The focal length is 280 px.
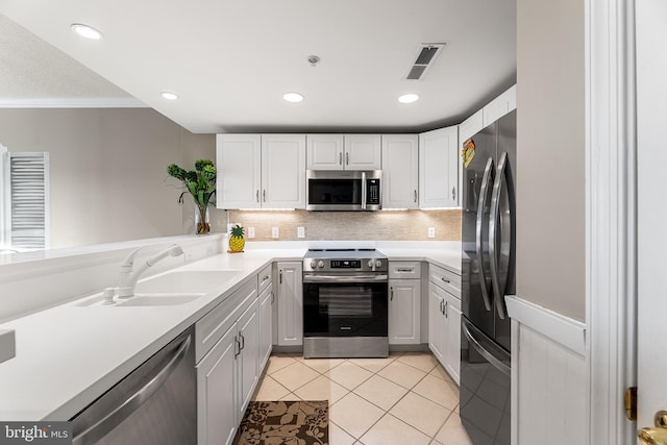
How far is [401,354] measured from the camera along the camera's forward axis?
259 centimetres

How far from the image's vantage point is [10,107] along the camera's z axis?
3.24 m

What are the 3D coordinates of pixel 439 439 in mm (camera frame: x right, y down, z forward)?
(620, 1271, 1613)

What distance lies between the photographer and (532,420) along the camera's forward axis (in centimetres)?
84

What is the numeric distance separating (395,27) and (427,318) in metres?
2.29

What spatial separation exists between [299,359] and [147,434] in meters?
1.88

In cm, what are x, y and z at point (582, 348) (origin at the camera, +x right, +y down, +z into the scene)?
(57, 29, 63)

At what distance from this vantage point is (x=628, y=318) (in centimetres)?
53

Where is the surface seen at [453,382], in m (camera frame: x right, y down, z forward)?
(0.94, 1.26, 2.16)

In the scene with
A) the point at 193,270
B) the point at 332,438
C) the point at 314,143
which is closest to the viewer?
the point at 332,438

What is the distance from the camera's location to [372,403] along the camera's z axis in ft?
6.24

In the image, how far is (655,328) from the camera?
0.49 meters

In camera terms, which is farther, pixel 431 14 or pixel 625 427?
pixel 431 14

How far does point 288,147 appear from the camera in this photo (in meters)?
2.91

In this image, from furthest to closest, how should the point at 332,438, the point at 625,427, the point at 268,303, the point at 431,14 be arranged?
1. the point at 268,303
2. the point at 332,438
3. the point at 431,14
4. the point at 625,427

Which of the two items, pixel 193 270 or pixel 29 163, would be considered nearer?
pixel 193 270

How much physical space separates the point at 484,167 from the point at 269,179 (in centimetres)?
211

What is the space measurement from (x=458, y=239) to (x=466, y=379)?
178 centimetres

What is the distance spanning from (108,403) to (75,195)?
12.1ft

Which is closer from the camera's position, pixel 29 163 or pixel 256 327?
pixel 256 327

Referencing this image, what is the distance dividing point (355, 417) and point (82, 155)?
399cm

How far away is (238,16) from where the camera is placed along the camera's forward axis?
136cm

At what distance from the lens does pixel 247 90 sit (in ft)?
6.96
